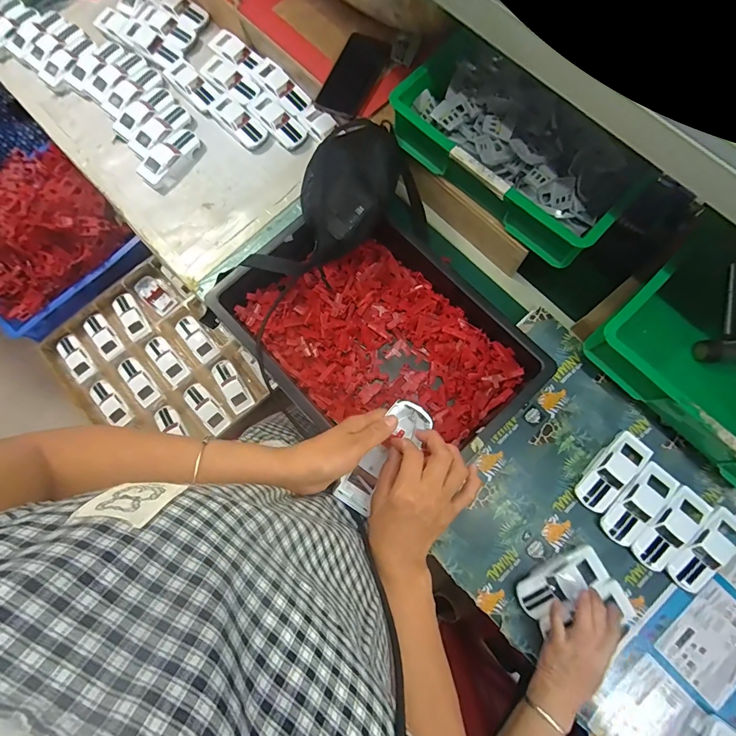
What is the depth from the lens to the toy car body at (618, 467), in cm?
61.1
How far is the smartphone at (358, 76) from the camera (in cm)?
68.6
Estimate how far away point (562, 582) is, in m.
0.560
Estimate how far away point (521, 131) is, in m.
0.544
